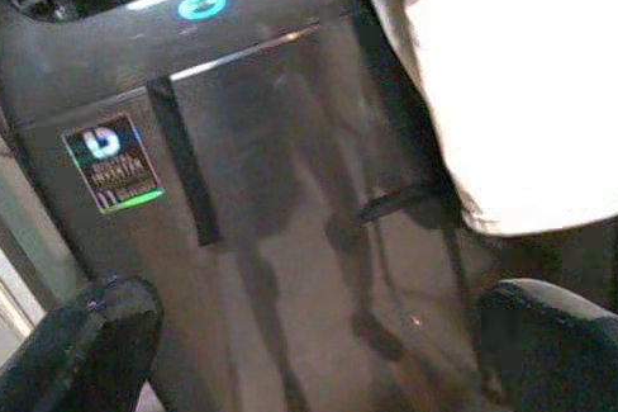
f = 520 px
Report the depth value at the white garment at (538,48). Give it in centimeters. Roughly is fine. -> 31
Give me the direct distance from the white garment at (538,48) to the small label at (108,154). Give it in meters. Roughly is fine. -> 0.28
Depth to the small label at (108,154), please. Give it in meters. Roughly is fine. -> 0.35
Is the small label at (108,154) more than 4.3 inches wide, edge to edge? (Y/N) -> N
